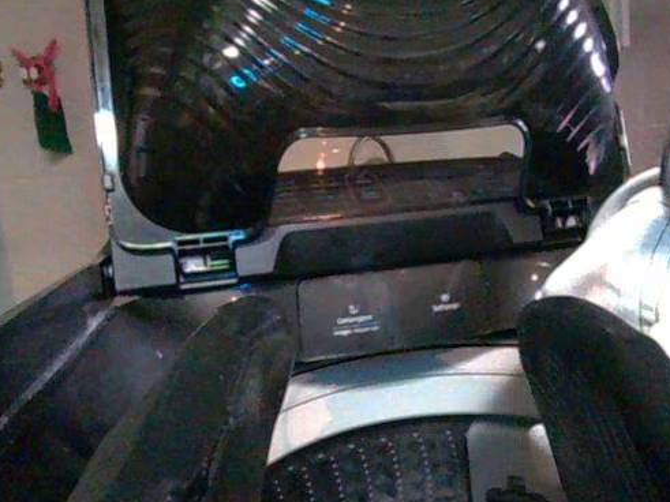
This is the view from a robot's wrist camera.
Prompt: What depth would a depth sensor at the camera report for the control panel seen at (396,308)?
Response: 51.0 cm.

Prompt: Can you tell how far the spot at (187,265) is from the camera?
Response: 46.8 cm.

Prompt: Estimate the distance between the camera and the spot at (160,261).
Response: 45.7 cm.

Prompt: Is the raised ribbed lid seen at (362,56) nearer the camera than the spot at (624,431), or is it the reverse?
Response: The spot at (624,431).

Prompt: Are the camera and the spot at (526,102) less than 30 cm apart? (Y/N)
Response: N.

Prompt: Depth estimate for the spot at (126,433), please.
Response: 6.6 cm.

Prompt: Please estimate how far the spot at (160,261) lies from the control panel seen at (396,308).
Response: 21.0 cm.

